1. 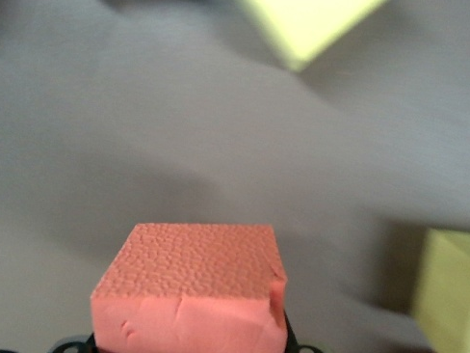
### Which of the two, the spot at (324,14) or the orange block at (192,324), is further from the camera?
Probably the spot at (324,14).

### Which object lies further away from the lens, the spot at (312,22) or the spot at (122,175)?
the spot at (122,175)

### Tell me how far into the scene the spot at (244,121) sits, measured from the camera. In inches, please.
Somewhere near 8.4 inches.

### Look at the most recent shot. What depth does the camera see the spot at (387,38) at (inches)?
7.8 inches.

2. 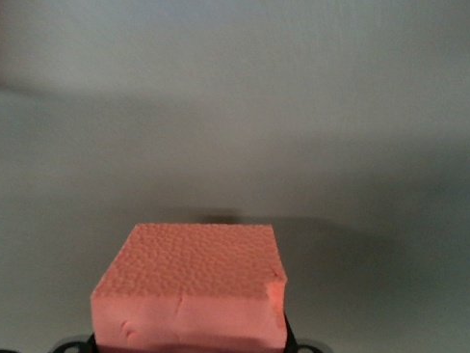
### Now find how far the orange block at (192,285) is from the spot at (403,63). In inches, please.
That's roughly 5.8 inches.

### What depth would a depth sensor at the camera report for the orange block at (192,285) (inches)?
Around 4.6 inches.

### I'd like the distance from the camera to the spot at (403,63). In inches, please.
7.2 inches or so.

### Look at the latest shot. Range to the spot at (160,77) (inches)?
About 7.1 inches from the camera.

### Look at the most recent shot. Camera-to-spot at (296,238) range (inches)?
Estimated at 8.1 inches.

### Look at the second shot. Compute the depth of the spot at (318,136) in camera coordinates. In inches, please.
Close to 7.5 inches.

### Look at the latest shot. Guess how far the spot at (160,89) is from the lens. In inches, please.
About 7.2 inches.

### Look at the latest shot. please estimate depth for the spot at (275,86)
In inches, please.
Close to 7.2 inches.

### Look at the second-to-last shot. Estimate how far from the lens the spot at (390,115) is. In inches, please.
About 8.2 inches from the camera.

